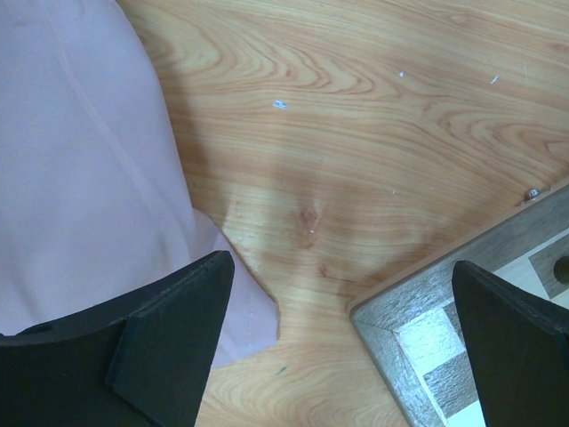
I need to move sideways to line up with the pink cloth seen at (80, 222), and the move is 128 mm to the left.
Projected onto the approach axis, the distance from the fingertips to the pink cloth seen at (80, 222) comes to 33 mm.
